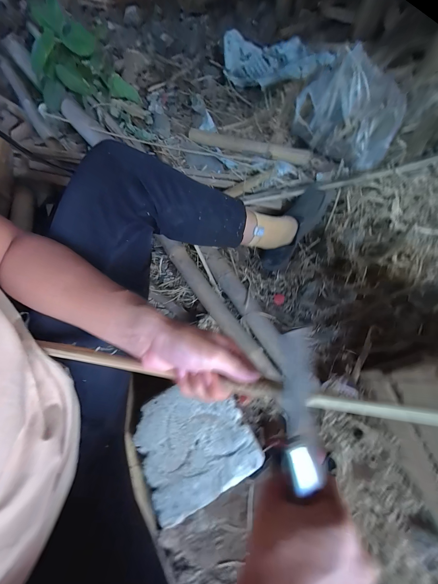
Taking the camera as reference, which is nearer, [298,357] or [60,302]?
[60,302]

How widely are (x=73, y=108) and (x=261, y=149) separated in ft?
2.19

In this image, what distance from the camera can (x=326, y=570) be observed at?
0.505ft

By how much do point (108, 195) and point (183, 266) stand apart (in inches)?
11.02

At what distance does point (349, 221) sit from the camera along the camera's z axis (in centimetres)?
67.0

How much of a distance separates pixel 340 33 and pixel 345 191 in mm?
1003

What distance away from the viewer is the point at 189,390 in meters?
0.23

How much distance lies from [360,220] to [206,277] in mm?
481

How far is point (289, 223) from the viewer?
0.55 m

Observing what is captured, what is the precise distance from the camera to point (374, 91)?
623 mm

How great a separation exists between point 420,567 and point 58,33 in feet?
5.29

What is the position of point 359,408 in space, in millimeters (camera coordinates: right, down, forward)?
(129, 107, 204)

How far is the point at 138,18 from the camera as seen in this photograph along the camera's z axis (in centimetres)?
121.1

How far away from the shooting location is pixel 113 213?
0.33 meters

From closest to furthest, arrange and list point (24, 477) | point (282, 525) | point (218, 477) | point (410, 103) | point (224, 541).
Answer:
point (282, 525), point (24, 477), point (218, 477), point (224, 541), point (410, 103)

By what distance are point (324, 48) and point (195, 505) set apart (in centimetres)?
177.9

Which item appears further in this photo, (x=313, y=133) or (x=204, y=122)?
(x=204, y=122)

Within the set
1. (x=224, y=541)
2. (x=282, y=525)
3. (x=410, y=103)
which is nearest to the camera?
(x=282, y=525)

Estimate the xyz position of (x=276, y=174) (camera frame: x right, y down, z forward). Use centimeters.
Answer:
(18.8, -38.2, 72.2)

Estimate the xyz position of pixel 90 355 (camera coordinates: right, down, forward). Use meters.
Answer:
(-0.159, 0.078, 0.275)

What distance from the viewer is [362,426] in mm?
438

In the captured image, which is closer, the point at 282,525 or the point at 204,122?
the point at 282,525

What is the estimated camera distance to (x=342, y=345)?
0.54 metres
